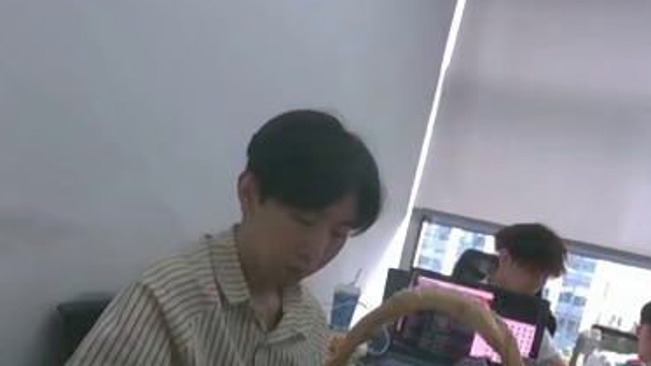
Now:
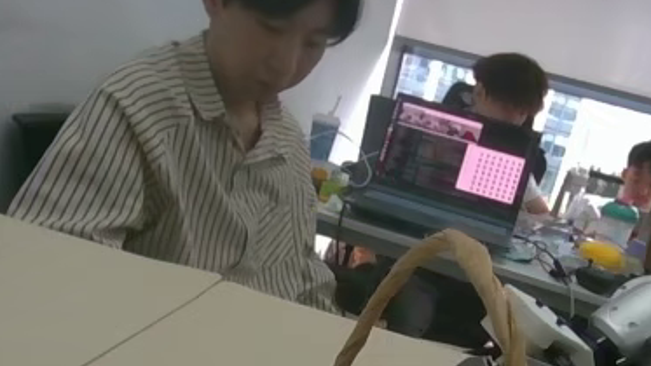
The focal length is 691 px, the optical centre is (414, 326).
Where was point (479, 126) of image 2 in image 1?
[490, 297]
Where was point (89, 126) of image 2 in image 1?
[125, 315]
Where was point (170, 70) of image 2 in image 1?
[201, 261]
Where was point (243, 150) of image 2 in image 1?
[265, 331]
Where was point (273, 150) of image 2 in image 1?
[293, 330]
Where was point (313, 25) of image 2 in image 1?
[340, 218]
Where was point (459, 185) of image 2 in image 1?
[473, 352]
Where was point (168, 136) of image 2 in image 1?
[196, 321]
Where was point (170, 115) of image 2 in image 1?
[198, 302]
